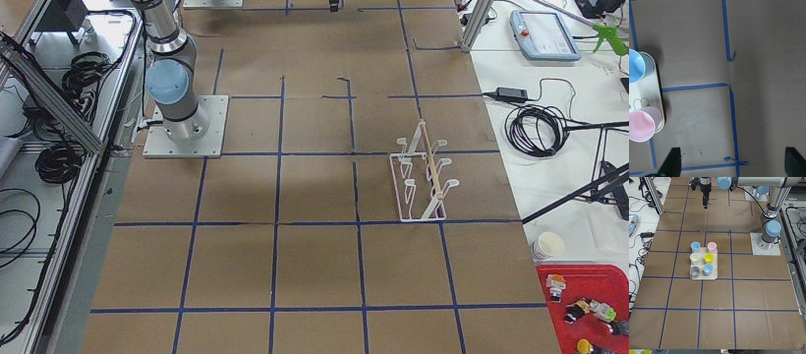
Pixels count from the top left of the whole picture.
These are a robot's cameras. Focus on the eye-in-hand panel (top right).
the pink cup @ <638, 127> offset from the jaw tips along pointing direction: 26.5 cm
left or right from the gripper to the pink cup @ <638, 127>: Left
